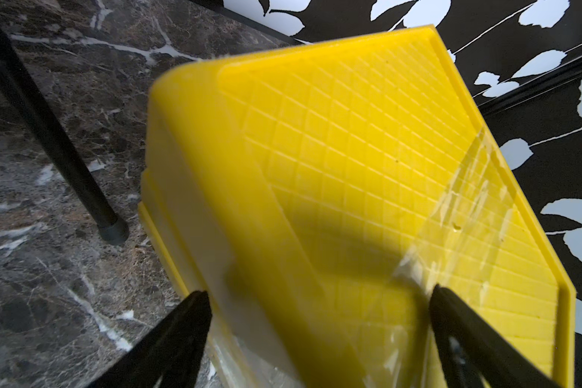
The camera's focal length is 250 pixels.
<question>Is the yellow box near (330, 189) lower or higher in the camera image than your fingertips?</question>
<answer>higher</answer>
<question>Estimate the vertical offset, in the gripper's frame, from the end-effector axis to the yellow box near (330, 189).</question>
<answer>up by 3.7 centimeters</answer>
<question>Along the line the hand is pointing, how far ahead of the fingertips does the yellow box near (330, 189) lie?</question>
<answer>approx. 1.4 centimeters</answer>
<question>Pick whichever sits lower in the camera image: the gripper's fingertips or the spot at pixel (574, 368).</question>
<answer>the spot at pixel (574, 368)</answer>
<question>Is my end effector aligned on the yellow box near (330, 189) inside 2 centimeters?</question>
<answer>no</answer>
